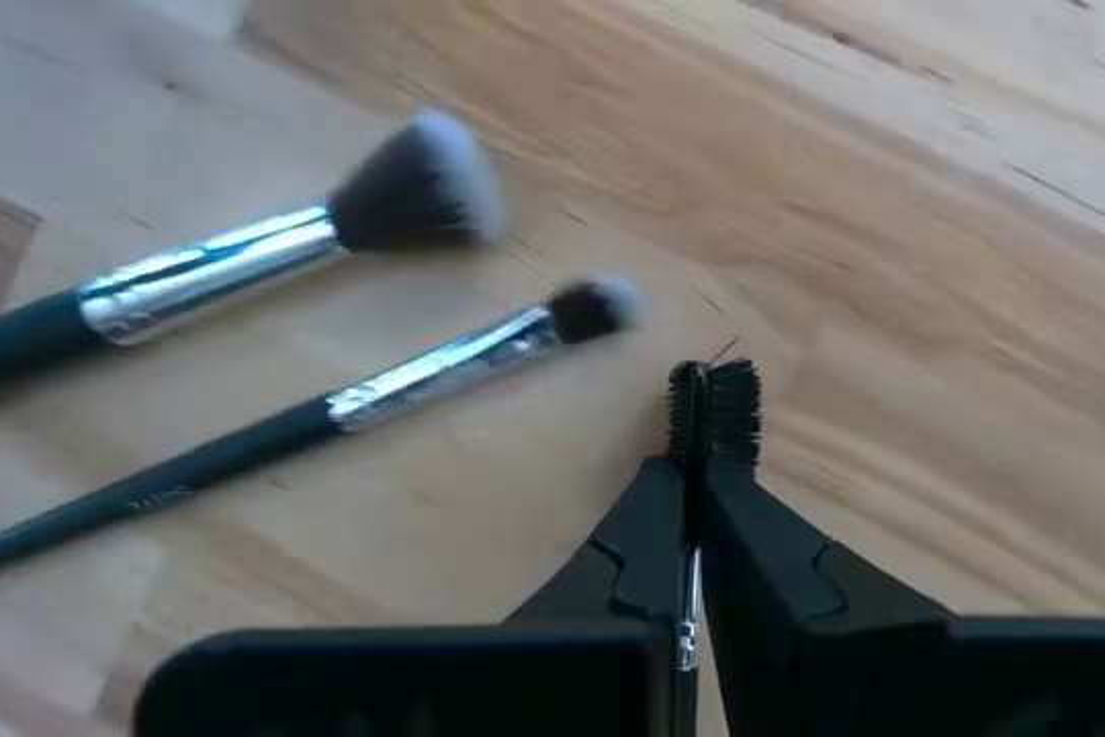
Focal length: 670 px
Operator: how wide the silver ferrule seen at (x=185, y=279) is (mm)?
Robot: 10 millimeters
